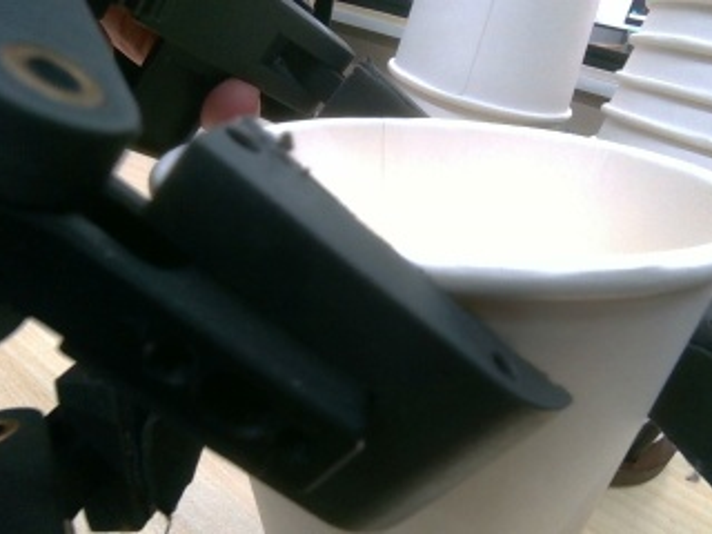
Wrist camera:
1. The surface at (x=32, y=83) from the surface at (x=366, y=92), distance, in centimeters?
I'd say 9.4 centimeters.
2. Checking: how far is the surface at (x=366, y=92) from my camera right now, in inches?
4.5 inches, roughly.
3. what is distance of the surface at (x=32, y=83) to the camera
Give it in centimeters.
2.7 centimeters.
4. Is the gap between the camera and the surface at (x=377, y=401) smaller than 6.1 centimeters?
Yes
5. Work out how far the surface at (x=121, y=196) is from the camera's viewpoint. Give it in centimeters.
It's 3.1 centimeters away.
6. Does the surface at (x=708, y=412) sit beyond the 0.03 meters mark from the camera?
Yes
